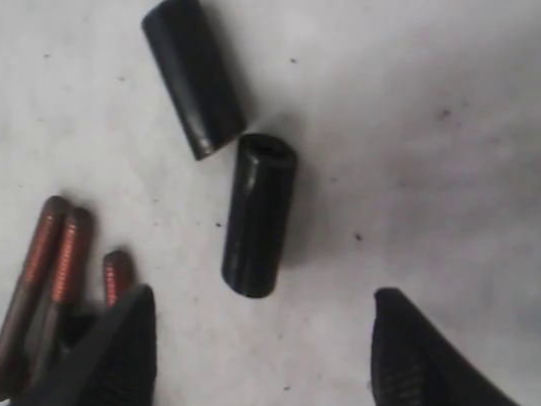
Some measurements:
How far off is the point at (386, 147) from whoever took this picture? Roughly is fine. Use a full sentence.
The camera sees the point at (386, 147) at a depth of 13 cm.
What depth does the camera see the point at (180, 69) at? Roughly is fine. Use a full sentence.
The distance between the lens and the point at (180, 69) is 13 cm.
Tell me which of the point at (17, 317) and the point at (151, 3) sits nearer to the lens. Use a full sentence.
Looking at the point at (17, 317) and the point at (151, 3), what sits nearer the lens is the point at (151, 3).
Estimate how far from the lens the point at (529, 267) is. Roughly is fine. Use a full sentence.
The distance between the lens and the point at (529, 267) is 12 cm.
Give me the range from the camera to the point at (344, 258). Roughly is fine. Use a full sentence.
Judging by eye, the point at (344, 258) is 14 cm from the camera.
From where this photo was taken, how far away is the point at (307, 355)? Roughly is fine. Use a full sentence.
The camera's distance to the point at (307, 355) comes out to 15 cm.
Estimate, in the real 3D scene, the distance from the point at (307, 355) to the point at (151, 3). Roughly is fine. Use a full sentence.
Taking depth into account, the point at (307, 355) and the point at (151, 3) are 11 cm apart.
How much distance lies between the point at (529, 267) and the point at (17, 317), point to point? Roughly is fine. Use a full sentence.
Measured in 3D, the distance from the point at (529, 267) to the point at (17, 317) is 16 cm.
